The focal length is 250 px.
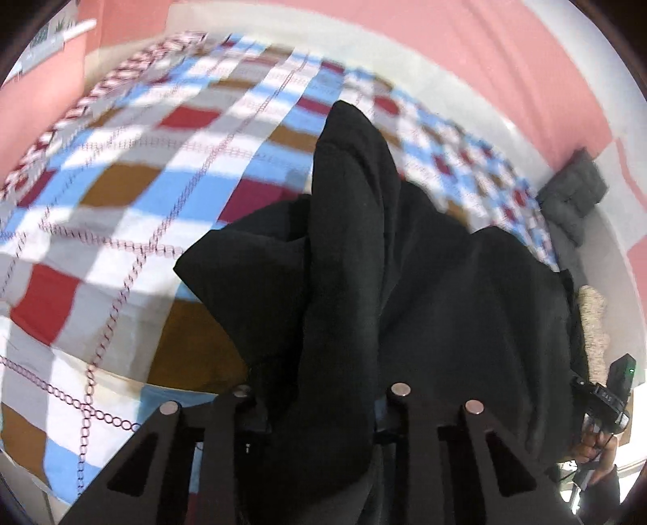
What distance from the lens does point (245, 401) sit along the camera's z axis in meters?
0.074

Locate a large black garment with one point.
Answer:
(388,259)

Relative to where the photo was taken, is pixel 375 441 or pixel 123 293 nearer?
pixel 375 441

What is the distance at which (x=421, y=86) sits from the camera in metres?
0.574

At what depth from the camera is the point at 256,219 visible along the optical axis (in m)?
0.183

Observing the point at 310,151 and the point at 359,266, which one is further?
the point at 310,151

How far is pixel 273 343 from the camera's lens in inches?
4.50

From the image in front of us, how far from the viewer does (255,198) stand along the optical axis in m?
0.246

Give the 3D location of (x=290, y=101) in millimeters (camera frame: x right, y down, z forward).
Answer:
(-55, -324, 369)

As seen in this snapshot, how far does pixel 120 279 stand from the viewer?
15.4 cm

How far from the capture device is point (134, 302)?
5.98 inches

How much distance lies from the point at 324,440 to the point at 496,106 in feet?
3.354

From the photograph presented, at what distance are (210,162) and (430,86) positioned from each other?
0.758 m

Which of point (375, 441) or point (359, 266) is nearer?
point (375, 441)

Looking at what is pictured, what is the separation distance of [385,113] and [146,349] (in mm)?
625

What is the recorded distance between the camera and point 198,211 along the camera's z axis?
0.212 metres

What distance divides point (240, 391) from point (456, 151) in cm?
77.1

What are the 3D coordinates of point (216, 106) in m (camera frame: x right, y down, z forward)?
(-0.160, -0.265, 0.292)

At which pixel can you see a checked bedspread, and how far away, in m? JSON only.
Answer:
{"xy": [121, 226], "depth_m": 0.170}
